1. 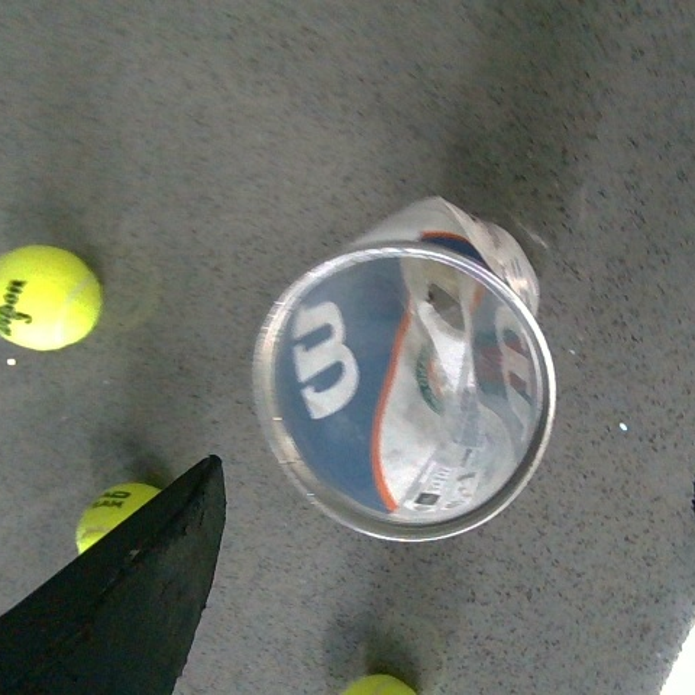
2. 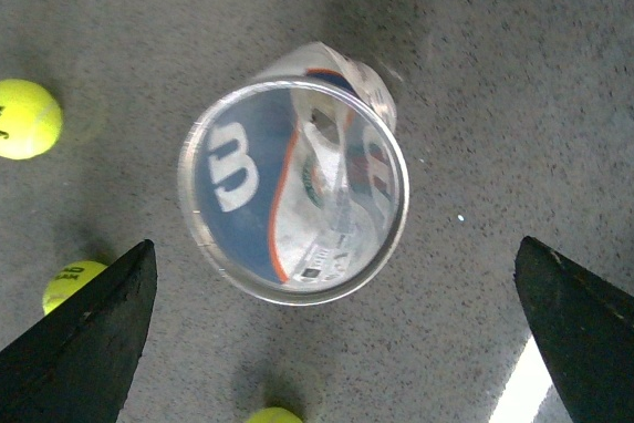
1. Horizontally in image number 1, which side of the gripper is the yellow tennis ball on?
Left.
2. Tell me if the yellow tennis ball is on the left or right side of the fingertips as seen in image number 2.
Left.
